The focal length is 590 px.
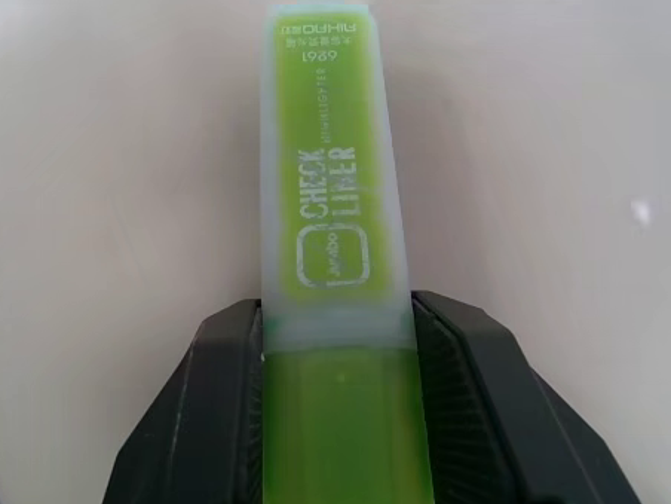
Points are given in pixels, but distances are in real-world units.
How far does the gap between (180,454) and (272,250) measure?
0.128 feet

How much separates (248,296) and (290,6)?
59 mm

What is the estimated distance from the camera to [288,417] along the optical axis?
0.269ft

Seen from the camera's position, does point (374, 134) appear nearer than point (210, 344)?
No

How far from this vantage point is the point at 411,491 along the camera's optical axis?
7.9 cm

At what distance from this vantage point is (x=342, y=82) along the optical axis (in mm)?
104

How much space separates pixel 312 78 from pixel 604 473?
2.98 inches

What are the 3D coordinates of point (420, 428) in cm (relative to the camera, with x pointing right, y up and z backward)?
(1.2, -2.5, -8.3)

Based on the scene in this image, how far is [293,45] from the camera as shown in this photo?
109 millimetres

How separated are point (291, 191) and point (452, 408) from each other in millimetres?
42

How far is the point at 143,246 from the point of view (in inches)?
5.10

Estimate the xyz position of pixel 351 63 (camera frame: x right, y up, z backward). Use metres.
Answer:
(0.003, 0.034, -0.107)

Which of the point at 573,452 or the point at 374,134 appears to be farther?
the point at 374,134

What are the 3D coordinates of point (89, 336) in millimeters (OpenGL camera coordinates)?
(-51, -18, -118)

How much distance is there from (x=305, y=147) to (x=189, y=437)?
53mm

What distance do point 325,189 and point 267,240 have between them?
0.040 ft

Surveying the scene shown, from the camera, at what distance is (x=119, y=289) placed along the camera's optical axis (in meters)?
0.124

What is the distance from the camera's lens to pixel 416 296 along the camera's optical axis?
0.094 metres

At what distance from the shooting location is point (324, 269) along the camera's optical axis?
0.294 feet

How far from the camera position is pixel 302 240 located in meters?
0.091

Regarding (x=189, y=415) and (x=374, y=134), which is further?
(x=374, y=134)
